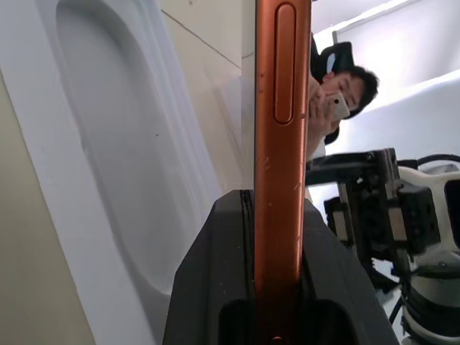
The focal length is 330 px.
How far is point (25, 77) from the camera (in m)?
0.106
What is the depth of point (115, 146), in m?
0.145
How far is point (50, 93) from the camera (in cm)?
11.3
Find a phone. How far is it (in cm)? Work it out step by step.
Position in the image: (337, 100)
Endpoints: (333, 94), (342, 118)
Size in the image = √((342 − 333)² + (118 − 94)²) = 26 px
Physical size ≈ 7.7 cm
Depth = focal length × physical size ÷ size in the image = 330 × 7.7 ÷ 26 = 97.7 cm
